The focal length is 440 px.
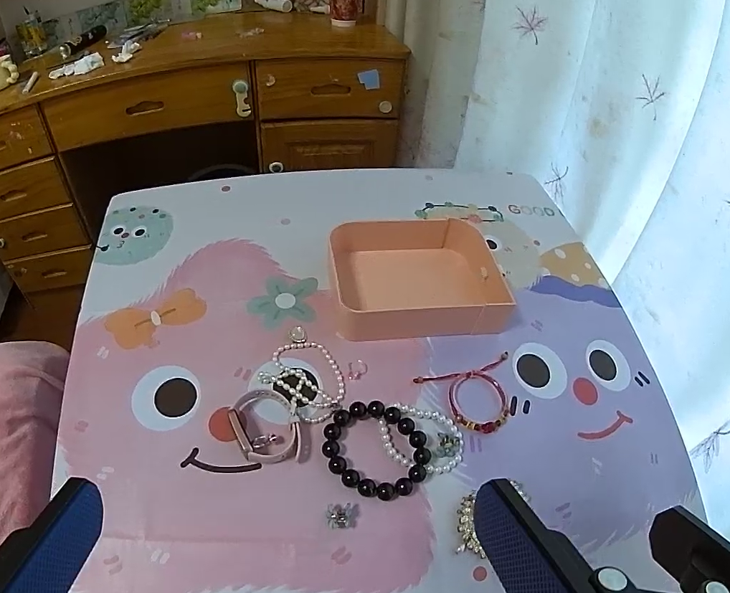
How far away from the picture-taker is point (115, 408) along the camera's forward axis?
0.352 meters

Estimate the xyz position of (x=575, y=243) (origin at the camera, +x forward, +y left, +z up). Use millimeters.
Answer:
(590, -308, 84)

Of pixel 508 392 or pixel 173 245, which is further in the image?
pixel 173 245

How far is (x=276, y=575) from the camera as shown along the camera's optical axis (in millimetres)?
281

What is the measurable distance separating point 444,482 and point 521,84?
1.949 ft

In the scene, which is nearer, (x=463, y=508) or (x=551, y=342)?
(x=463, y=508)

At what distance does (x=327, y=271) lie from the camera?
490 mm

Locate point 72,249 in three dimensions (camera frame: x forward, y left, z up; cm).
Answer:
(105.0, 81.1, 16.1)

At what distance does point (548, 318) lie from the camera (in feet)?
1.598

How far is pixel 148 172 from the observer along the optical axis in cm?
128.8

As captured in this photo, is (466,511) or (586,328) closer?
(466,511)

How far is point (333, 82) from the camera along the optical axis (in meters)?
0.905

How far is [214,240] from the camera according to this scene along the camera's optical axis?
509 mm

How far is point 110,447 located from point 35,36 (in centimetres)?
135.9

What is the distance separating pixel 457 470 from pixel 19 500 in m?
0.546

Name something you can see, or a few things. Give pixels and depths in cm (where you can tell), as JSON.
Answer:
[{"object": "red cord bracelet", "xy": [479, 401]}, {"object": "wooden desk", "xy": [170, 101], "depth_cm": 83.9}, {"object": "gold hair comb", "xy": [465, 520]}, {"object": "small brooch", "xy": [342, 515], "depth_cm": 31.9}, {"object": "dark bead bracelet", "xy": [375, 449]}, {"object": "empty pink box", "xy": [422, 273], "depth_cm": 50.2}]

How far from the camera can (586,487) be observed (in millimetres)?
356

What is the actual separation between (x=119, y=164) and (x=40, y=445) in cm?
97.8
